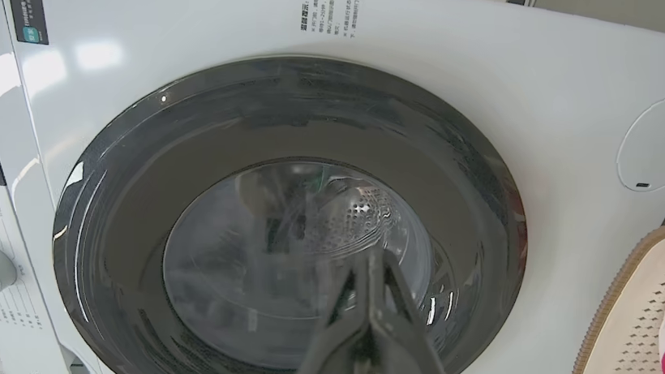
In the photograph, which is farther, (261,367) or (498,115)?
(261,367)

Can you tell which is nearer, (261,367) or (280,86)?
(280,86)

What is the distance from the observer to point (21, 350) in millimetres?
480

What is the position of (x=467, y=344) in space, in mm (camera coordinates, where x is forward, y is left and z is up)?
(449, -157, -184)

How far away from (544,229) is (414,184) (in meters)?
0.168

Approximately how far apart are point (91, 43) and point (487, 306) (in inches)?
17.44

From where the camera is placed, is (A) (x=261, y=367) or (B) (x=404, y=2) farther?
(A) (x=261, y=367)

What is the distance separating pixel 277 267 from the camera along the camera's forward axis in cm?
47.8

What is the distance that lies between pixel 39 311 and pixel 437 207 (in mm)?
444

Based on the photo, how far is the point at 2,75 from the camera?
1.127ft

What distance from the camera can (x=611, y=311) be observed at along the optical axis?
37.4 centimetres

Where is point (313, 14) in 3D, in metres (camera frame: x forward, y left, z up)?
(0.317, 0.014, 0.136)

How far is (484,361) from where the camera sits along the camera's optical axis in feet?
1.616

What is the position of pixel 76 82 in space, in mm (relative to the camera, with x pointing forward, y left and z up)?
(341, 209, 86)

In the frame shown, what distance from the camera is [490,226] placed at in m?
0.369

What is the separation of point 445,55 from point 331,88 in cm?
10.3

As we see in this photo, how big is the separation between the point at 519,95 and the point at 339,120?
0.166 metres

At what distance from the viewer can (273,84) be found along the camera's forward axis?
312mm

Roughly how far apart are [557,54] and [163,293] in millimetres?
450

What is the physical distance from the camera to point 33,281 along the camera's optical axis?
0.435 m

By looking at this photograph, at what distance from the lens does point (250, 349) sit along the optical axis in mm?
507
